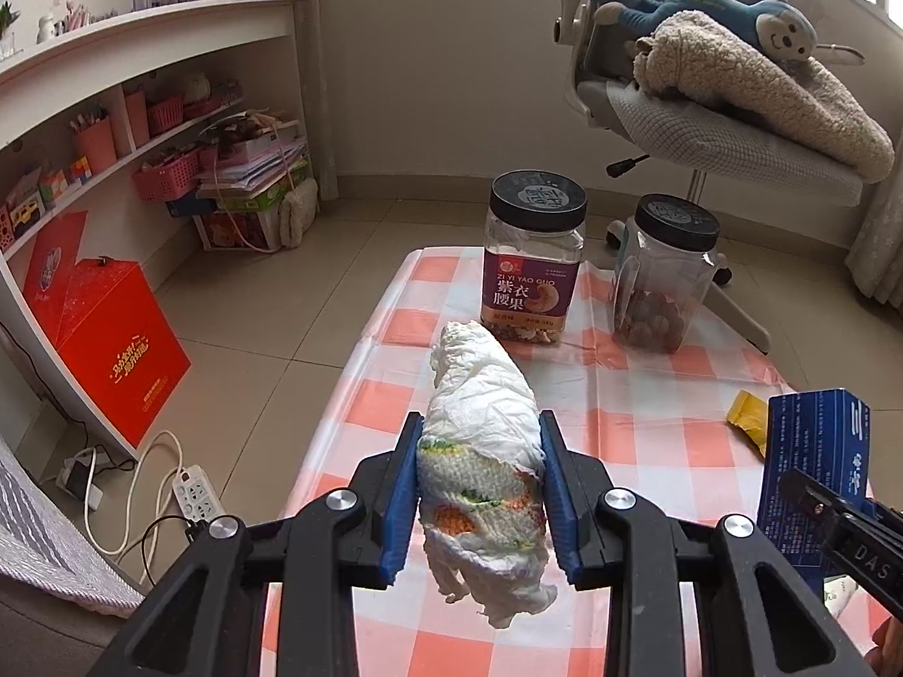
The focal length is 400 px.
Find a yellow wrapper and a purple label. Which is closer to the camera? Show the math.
Yellow wrapper: at (746, 414), depth ≈ 35.4 cm
Purple label: at (523, 291), depth ≈ 39.4 cm
Compare the depths: 35.4 < 39.4
Answer: yellow wrapper
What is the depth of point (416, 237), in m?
1.127
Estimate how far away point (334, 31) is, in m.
0.910
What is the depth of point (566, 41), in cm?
63.4
